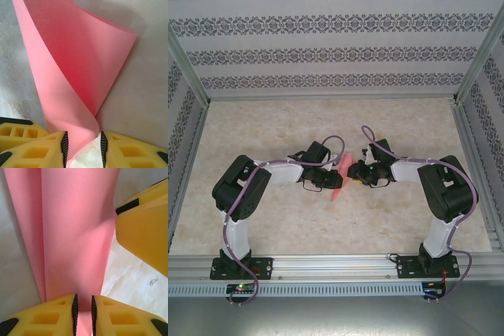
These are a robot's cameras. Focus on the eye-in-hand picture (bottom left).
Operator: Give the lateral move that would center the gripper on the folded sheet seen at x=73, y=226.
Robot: left by 0.6 cm
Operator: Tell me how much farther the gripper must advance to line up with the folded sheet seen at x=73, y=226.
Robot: 1.0 cm
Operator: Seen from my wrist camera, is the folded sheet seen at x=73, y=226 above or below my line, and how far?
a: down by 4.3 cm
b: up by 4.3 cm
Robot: b
